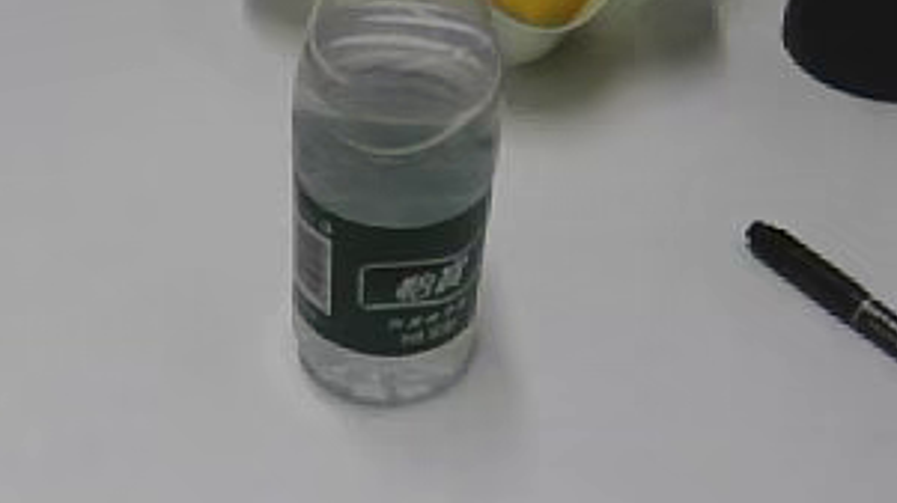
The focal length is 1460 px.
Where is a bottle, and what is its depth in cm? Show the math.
Pixel: (397, 78)
Edge pixels: (293, 106), (495, 121)
Apparent span = √((495 − 293)² + (121 − 106)²) = 203 px
Physical span ≈ 5.4 cm
Depth = focal length × physical span / apparent span = 1460 × 5.4 / 203 = 38.8 cm
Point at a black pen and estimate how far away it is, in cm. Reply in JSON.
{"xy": [815, 278], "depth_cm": 49.5}
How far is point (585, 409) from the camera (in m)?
0.463
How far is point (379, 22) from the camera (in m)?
0.373
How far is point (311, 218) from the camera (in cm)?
41.7
